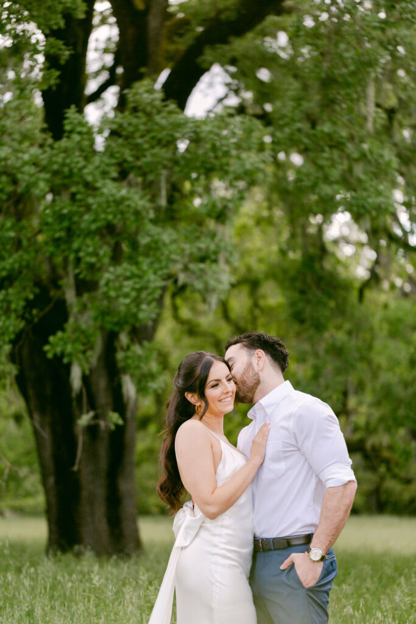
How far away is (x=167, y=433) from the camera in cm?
406

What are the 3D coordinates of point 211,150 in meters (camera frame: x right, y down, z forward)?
(0.05, -2.10, 8.60)

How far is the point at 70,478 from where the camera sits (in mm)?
10227

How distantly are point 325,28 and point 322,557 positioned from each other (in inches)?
289

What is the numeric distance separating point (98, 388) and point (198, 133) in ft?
12.6

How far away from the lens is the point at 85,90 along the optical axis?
34.9 feet

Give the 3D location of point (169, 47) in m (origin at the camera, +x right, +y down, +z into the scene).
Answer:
(-0.62, -4.26, 10.70)

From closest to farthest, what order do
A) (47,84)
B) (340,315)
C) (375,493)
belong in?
(47,84) < (340,315) < (375,493)

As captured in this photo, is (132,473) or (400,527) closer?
(132,473)

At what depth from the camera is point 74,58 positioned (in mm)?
8914

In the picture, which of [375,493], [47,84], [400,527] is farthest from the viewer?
[375,493]

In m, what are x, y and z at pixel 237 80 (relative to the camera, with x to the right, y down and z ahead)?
(0.49, -3.81, 10.91)

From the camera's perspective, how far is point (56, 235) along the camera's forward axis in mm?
8070

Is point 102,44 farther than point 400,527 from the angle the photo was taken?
No

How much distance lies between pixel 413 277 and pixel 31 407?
1486 cm

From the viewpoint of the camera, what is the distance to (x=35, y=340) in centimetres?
997

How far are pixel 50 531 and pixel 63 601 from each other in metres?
4.86

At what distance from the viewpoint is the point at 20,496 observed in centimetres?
3209

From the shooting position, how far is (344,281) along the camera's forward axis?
47.8 feet

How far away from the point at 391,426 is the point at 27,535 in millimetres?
9623

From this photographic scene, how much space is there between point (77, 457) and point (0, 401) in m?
8.05

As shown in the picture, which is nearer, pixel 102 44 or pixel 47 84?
pixel 47 84

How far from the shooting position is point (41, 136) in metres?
8.41
